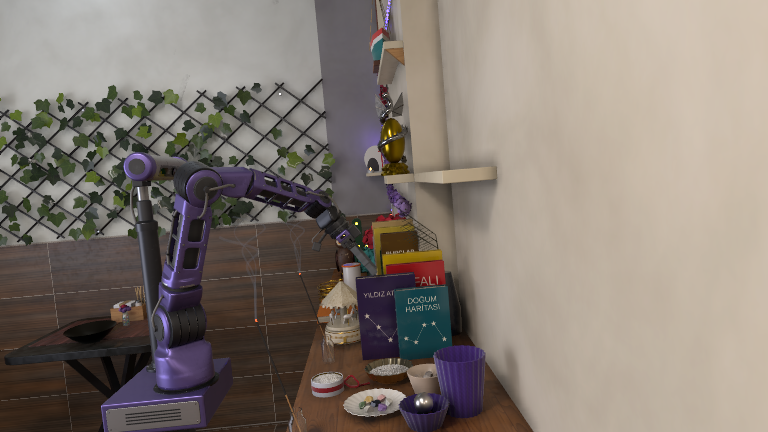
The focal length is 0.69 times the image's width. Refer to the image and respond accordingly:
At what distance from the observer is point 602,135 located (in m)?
0.641

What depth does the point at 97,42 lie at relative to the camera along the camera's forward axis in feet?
9.883

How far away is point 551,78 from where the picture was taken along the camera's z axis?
78.8cm

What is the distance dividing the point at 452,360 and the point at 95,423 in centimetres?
285.6

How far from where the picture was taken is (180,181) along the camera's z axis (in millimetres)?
1222

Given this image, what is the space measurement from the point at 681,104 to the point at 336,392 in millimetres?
1050

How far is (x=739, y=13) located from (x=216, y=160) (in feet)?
9.461

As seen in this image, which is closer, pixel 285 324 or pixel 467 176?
pixel 467 176

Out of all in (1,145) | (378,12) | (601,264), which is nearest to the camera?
(601,264)

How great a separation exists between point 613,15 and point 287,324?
112.06 inches

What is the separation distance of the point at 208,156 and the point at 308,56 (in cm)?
81.0

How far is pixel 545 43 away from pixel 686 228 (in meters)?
0.414

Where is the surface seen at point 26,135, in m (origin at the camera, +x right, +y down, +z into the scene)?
(-1.997, -0.450, 2.973)

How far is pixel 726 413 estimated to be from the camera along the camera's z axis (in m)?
0.456

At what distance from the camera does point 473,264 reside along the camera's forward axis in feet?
4.914

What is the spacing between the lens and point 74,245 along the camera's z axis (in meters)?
3.084

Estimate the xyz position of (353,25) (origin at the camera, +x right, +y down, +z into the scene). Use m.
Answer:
(-0.176, -1.098, 3.067)

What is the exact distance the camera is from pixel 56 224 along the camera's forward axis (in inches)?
118.12

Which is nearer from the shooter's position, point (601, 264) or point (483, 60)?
point (601, 264)

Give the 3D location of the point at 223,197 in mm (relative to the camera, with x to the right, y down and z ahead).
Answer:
(-928, -107, 3076)

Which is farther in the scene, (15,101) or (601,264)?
(15,101)

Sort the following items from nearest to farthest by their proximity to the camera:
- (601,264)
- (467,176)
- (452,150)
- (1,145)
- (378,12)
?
(601,264) → (467,176) → (452,150) → (378,12) → (1,145)

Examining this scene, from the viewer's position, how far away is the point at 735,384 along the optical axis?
17.36 inches
